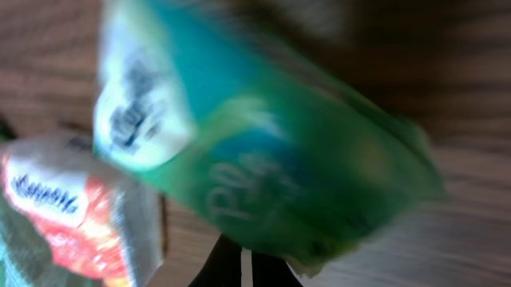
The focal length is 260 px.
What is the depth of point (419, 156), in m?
0.070
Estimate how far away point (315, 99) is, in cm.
6.2
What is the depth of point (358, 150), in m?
0.065
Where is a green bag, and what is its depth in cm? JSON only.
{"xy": [284, 159], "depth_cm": 6.4}
